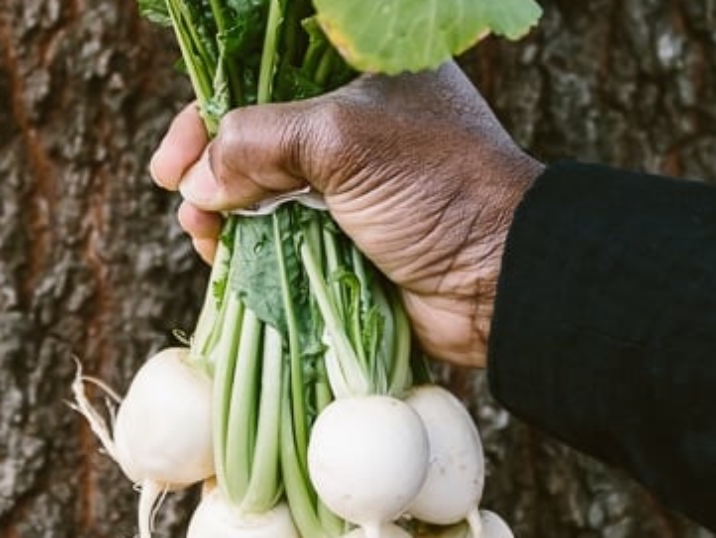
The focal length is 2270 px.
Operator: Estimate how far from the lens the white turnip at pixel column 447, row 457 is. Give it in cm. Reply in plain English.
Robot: The depth of the white turnip at pixel column 447, row 457 is 79 centimetres.
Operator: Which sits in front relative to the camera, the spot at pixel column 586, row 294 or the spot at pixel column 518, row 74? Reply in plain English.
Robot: Of the spot at pixel column 586, row 294 and the spot at pixel column 518, row 74, the shallower in depth is the spot at pixel column 586, row 294.
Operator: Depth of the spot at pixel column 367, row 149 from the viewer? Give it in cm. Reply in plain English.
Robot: The spot at pixel column 367, row 149 sits 77 centimetres from the camera.
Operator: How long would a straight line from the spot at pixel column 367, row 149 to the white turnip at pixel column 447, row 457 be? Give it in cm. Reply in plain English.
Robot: distance from the spot at pixel column 367, row 149 to the white turnip at pixel column 447, row 457 is roughly 11 centimetres
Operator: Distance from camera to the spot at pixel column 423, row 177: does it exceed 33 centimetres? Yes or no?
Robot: Yes.
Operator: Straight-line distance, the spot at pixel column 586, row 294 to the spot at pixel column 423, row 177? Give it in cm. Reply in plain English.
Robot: Measured point to point, the spot at pixel column 586, row 294 and the spot at pixel column 423, row 177 are 7 centimetres apart.
